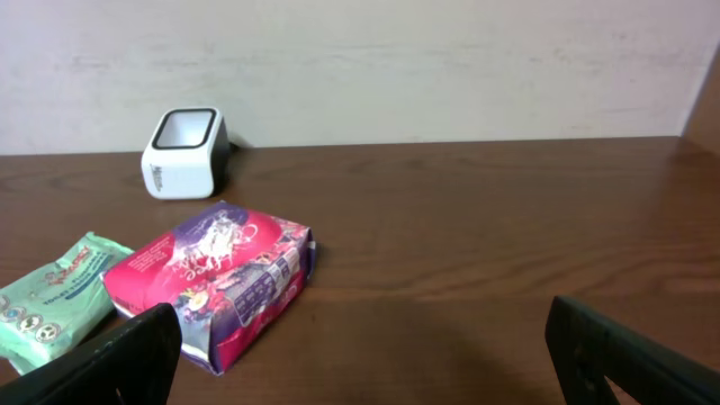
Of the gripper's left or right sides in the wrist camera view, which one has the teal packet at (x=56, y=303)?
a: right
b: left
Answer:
b
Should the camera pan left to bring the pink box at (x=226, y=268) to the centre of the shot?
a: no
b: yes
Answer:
b
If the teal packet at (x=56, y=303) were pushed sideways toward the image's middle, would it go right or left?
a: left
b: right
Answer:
b
